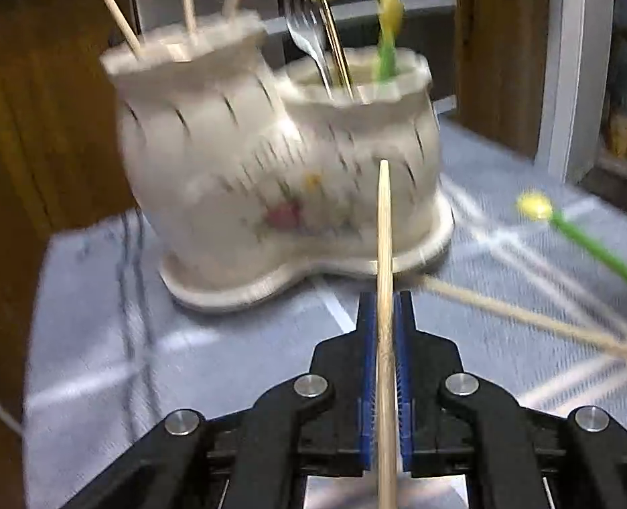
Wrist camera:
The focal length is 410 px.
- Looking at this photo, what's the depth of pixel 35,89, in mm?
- 383 mm or so.
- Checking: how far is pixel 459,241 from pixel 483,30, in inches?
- The distance is about 28.4 in.
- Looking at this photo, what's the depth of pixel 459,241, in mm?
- Depth: 263 mm.
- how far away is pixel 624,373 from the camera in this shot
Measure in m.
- I'd estimate 0.159 m.
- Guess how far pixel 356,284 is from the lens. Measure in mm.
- Somewhere near 250 mm.
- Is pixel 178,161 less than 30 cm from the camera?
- Yes
